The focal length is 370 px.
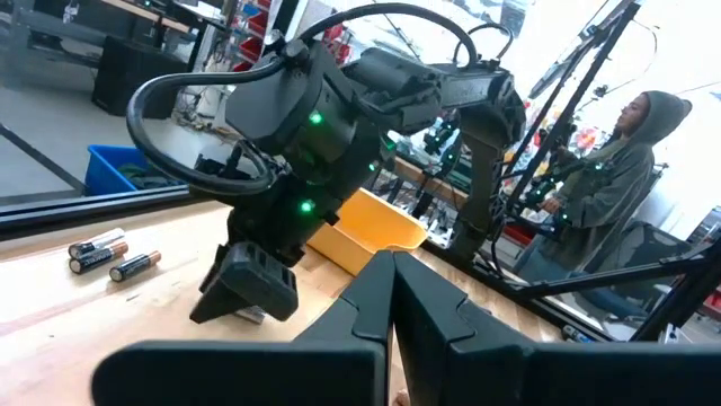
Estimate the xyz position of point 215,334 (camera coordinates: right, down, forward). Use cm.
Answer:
(-12.7, 11.1, 31.3)

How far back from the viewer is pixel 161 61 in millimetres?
3055

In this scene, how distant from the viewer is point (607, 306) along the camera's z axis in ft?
8.962

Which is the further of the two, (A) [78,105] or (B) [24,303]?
(A) [78,105]

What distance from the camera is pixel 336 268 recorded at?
509 millimetres

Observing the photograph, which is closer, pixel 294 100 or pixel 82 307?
pixel 294 100

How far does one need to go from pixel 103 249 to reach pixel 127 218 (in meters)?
0.085

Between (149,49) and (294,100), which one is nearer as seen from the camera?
(294,100)

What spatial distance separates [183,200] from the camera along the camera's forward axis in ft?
1.582

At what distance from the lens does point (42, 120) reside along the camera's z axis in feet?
7.701

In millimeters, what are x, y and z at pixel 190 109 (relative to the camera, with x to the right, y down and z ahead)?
(-1786, -995, 3769)

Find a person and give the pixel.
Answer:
[632, 158]

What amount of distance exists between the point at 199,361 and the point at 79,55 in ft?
13.206

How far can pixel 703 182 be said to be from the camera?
13.109 ft

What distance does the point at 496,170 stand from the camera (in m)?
0.587

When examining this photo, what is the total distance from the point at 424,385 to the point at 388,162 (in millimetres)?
263

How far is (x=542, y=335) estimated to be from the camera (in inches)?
24.86

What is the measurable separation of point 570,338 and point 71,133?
2.926m
